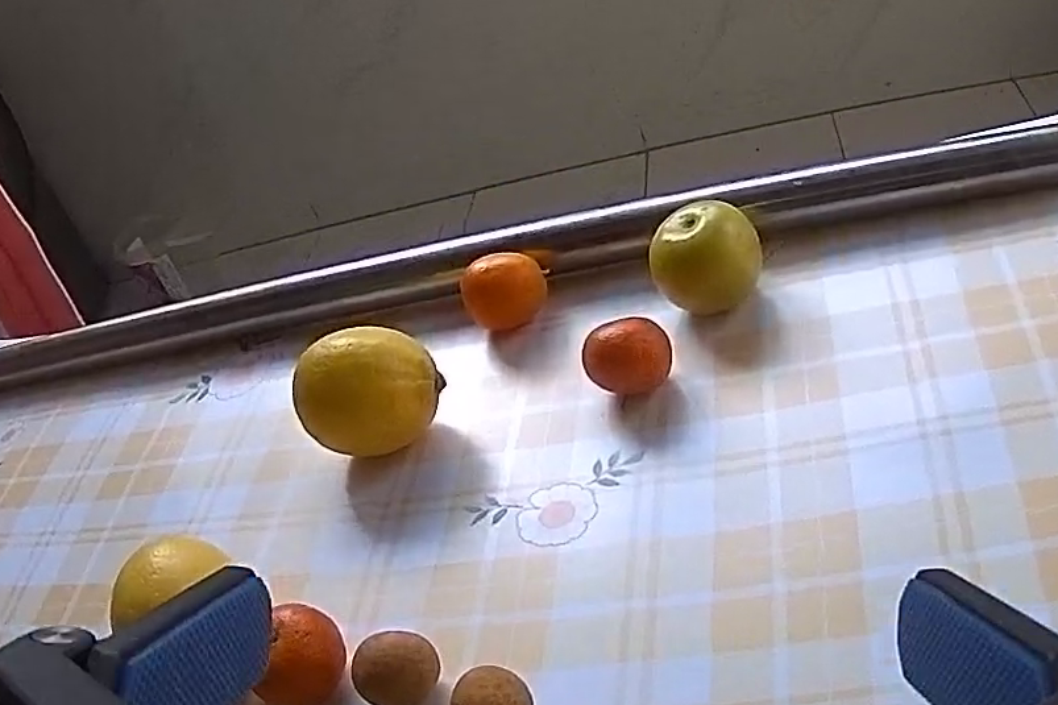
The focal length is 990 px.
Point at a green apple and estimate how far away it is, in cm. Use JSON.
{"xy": [706, 247], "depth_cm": 39.9}
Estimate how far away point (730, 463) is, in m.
0.353
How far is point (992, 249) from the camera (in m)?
0.392
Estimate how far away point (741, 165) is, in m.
1.429
